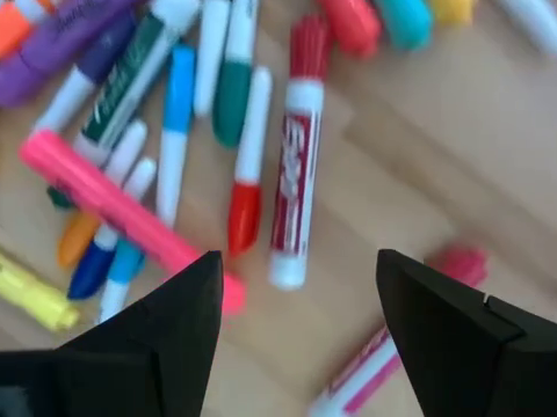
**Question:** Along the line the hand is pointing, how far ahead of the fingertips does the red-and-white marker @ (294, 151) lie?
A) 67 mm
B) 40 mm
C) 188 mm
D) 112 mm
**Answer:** A

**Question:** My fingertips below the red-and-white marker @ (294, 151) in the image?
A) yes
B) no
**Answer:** A

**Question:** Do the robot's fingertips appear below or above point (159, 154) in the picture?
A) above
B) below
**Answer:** B

